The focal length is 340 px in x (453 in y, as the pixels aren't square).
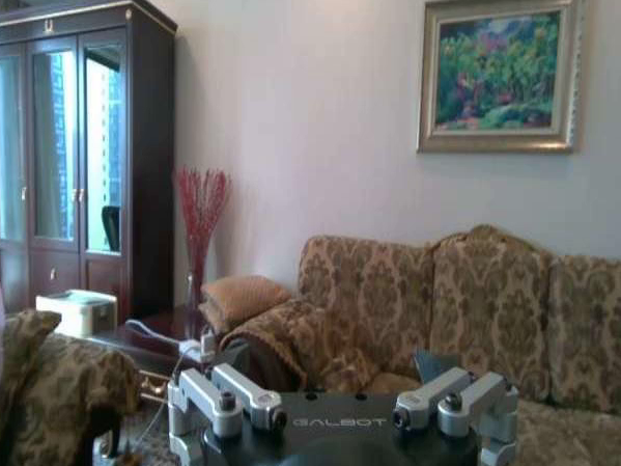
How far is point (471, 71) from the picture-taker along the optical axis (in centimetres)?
195.8

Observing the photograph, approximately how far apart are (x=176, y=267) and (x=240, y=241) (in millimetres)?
583

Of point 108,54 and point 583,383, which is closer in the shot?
point 583,383

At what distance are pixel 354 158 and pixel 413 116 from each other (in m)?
0.41

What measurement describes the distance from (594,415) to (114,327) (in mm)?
2557

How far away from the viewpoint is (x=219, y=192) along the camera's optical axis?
240.1 centimetres

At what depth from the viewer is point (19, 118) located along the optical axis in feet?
8.65

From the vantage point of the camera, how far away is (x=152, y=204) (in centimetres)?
241.9

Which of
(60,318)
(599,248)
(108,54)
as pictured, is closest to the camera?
(60,318)

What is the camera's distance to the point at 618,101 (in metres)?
1.75

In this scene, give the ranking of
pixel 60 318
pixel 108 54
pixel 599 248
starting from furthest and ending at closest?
pixel 108 54, pixel 599 248, pixel 60 318

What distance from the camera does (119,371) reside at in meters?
1.15

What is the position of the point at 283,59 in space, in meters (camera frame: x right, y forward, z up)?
(-0.182, 2.333, 0.891)

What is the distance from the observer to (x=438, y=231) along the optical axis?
6.679ft

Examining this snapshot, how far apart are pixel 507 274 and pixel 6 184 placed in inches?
142.37

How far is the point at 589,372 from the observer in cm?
148.9

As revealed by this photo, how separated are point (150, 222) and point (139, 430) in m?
1.03

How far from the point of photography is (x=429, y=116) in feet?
6.68

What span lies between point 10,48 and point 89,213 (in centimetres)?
119.8

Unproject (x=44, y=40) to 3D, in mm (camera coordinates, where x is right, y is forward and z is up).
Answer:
(-1916, 2446, 1034)

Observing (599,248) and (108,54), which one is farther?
(108,54)

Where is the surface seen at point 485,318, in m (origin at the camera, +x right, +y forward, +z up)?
(0.877, 1.666, -0.318)

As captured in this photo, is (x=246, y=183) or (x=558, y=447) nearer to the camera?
(x=558, y=447)
